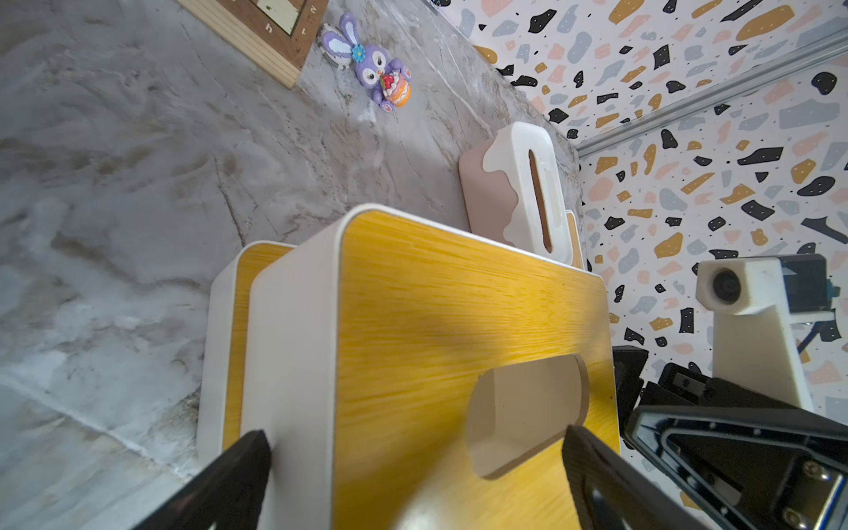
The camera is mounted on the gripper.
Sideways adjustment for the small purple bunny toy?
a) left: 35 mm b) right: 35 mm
a) left: 35 mm

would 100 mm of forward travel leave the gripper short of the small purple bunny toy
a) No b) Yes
b) Yes

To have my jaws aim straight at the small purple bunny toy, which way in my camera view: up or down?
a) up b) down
a) up

